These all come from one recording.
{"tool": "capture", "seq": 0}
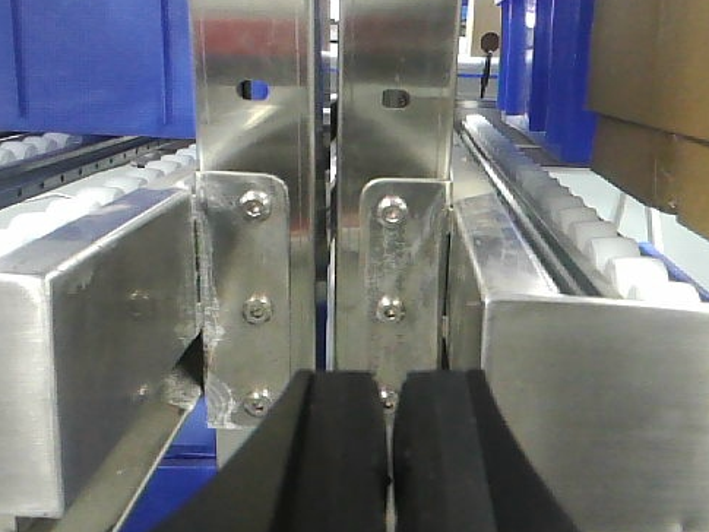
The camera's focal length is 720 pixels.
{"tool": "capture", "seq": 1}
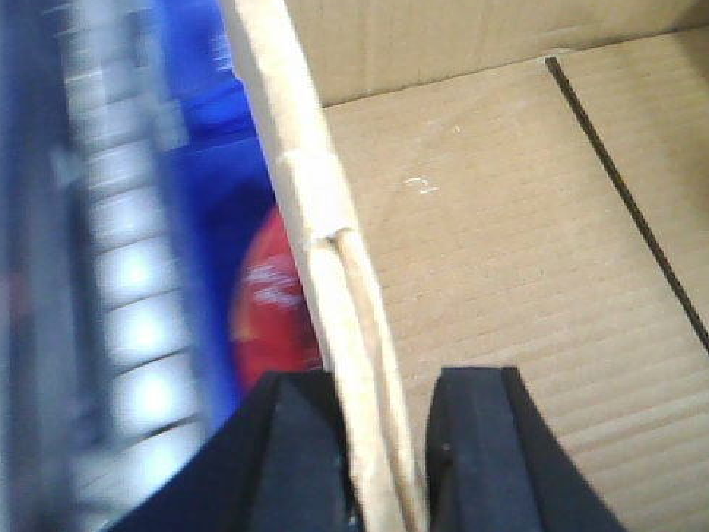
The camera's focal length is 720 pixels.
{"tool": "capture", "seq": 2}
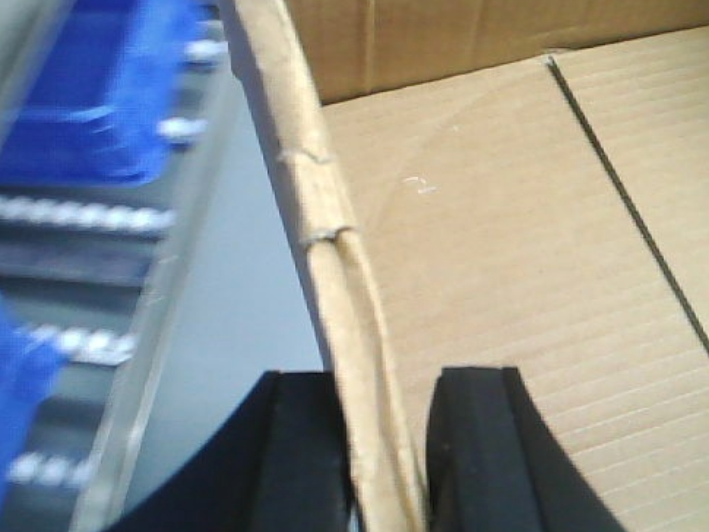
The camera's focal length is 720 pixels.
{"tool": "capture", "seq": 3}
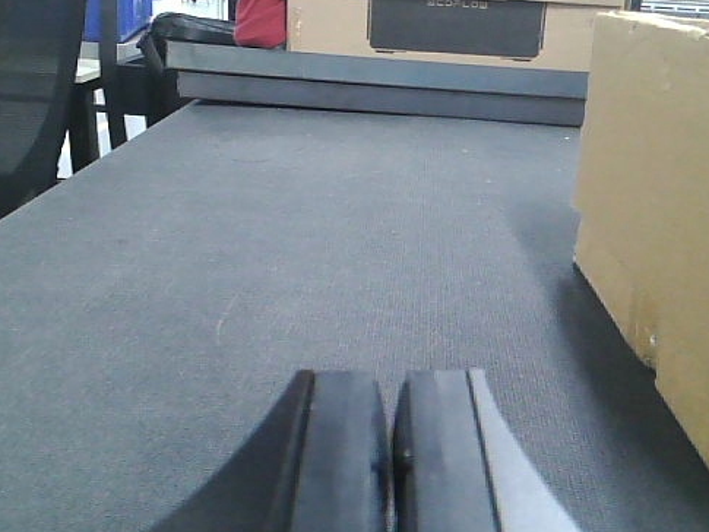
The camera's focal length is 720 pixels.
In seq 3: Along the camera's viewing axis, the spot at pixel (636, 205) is 42.2 cm out.
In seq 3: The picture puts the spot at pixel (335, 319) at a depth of 46.8 cm.
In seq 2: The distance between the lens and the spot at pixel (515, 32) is 33.8 cm.
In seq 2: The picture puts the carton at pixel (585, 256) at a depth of 31.4 cm.
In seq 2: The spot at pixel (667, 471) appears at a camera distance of 27.8 cm.
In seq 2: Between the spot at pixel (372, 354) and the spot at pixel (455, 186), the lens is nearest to the spot at pixel (372, 354).
